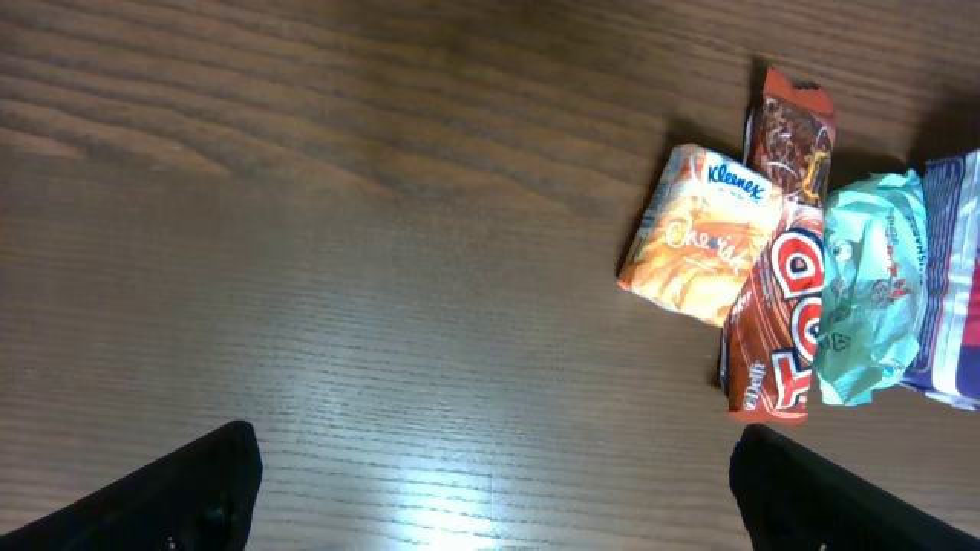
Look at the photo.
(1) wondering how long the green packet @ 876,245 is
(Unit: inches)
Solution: About 4.4 inches
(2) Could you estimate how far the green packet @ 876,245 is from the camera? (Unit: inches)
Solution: About 9.4 inches
